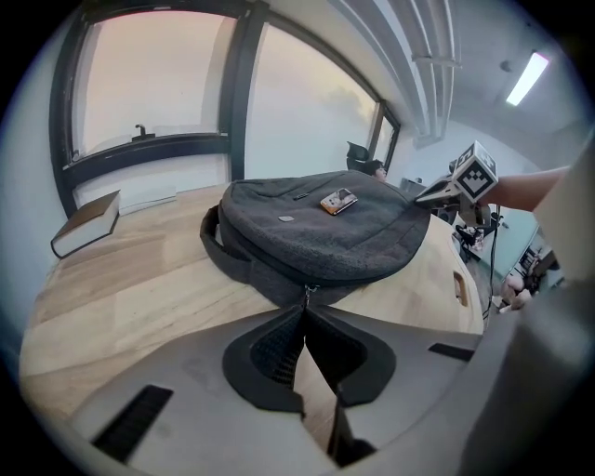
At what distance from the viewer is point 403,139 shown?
175.7 centimetres

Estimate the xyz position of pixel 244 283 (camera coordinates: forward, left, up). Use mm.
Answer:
(146, 60, -50)

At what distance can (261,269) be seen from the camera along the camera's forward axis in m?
0.138

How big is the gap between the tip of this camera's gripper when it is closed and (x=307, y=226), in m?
0.110

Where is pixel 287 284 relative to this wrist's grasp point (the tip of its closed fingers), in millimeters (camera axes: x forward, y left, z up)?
(29, 20, 6)

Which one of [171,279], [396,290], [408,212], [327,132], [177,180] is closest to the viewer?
[171,279]

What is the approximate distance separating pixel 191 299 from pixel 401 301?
0.243m

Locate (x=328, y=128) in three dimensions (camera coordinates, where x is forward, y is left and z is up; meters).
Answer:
(0.997, -0.247, 0.918)

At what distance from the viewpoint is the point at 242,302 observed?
12.7 cm

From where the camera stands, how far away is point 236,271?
0.473ft

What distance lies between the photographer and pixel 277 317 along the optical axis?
0.273ft

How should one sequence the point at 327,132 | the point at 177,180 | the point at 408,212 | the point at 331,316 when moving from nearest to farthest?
the point at 331,316 → the point at 408,212 → the point at 177,180 → the point at 327,132

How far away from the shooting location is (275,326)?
0.072m

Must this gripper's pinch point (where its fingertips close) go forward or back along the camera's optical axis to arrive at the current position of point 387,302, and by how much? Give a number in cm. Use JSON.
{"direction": "forward", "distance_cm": 3.7}

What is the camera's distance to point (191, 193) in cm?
34.3

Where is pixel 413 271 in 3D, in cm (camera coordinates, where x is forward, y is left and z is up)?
(19.9, -19.5, -5.9)

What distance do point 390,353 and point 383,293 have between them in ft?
0.457

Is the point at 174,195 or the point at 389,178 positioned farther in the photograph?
the point at 389,178

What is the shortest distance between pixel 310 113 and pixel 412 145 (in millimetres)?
2190

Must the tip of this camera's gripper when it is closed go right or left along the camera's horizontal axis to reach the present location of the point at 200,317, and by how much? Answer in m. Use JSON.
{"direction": "left", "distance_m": 0.099}

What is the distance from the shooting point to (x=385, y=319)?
0.128 meters

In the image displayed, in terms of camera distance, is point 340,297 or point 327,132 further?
point 327,132

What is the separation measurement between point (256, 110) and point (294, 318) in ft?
3.186

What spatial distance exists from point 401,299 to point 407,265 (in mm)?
92

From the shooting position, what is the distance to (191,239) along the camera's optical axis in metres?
0.189

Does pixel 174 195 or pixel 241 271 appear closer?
pixel 241 271

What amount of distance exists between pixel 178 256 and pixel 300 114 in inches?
43.00
